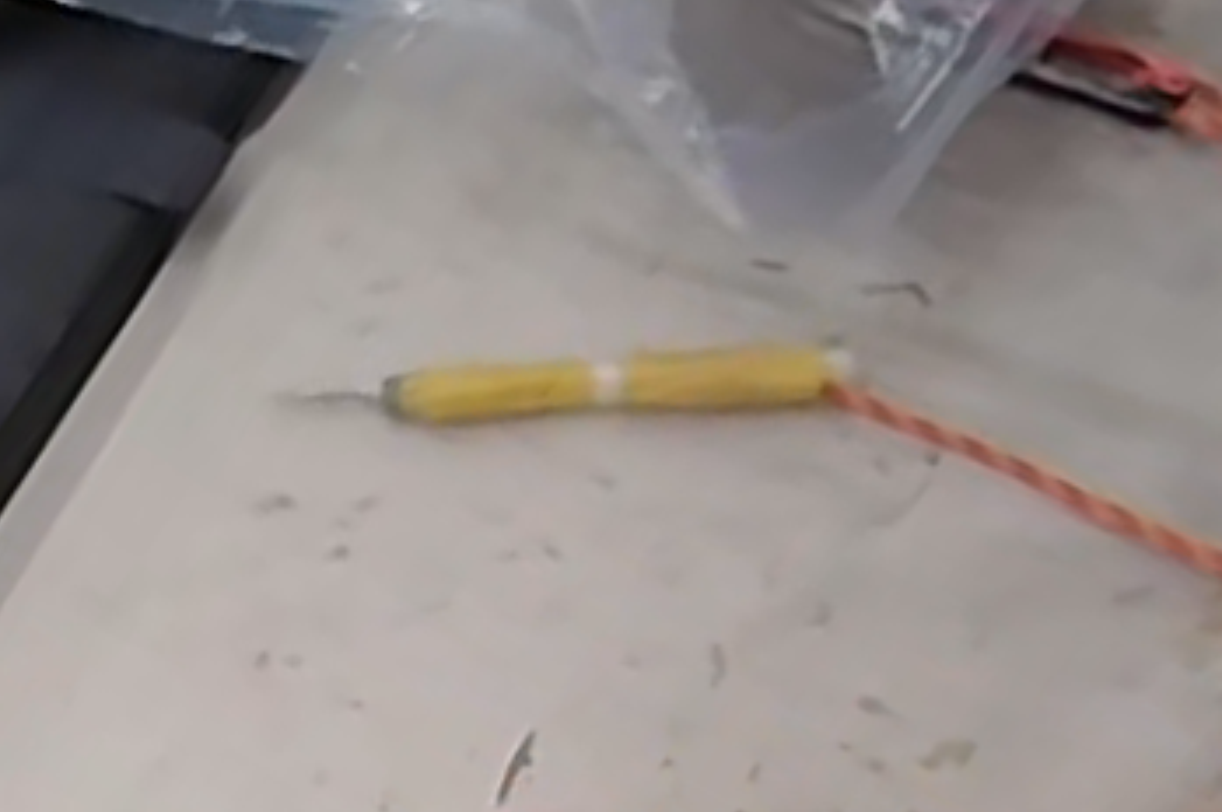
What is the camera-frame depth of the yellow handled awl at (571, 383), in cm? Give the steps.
Edges: (291, 401), (851, 375)
True size across the line of sight ≈ 12.8 cm
Size in pixels = √((851 - 291)² + (401 - 375)²) = 561 px
Focal length ≈ 1990 px
Distance = focal length × true size / size in pixels = 1990 × 12.8 / 561 = 45.4 cm
